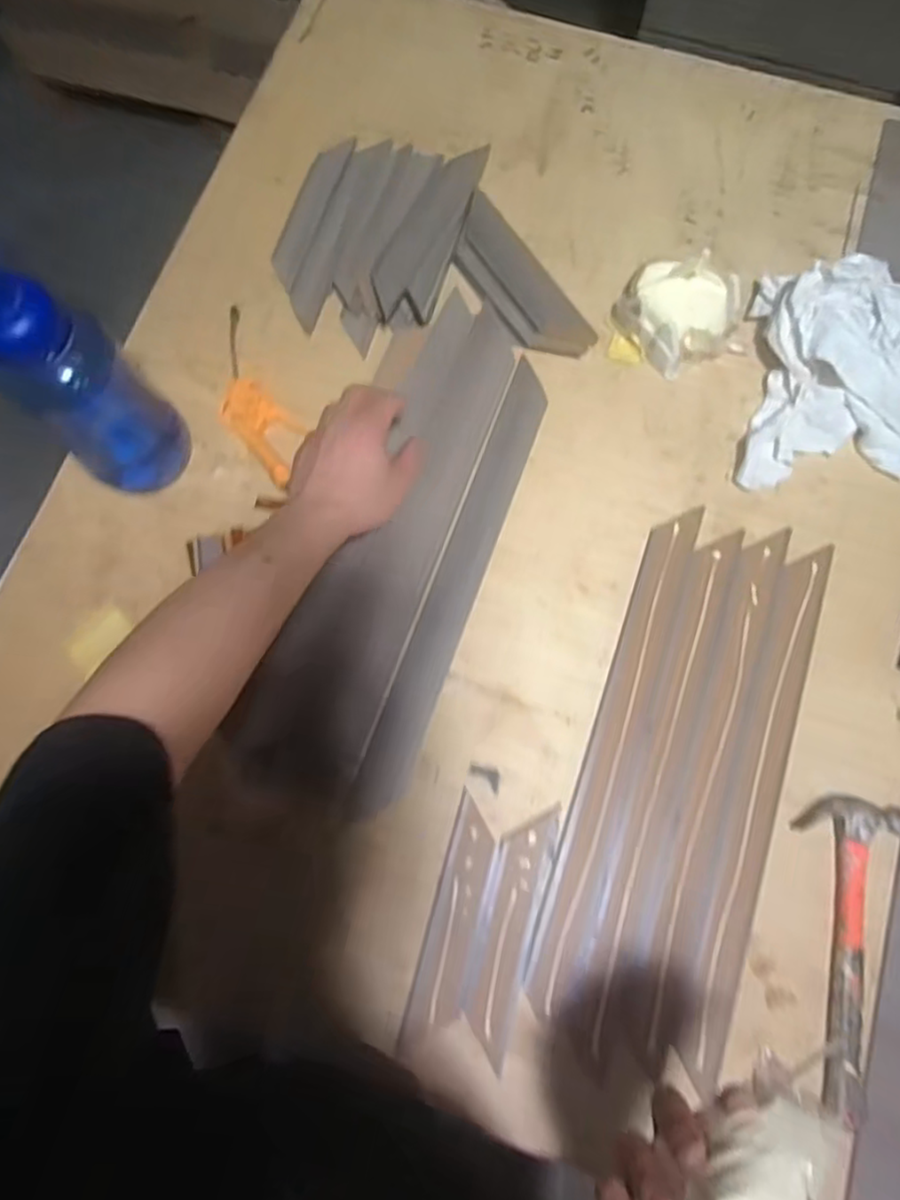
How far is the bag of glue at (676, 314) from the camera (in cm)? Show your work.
Endpoints: (611, 313), (743, 313)
Real size ≈ 14.4 cm
Size in the image = 743 − 611 = 132 px
Focal length ≈ 660 px
Depth = focal length × real size / size in the image = 660 × 14.4 / 132 = 72.0 cm
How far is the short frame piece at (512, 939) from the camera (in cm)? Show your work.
Endpoints: (553, 807), (494, 1071)
Real size ≈ 24.4 cm
Size in the image = √((553 − 494)² + (1071 − 807)²) = 271 px
Depth = focal length × real size / size in the image = 660 × 24.4 / 271 = 59.4 cm
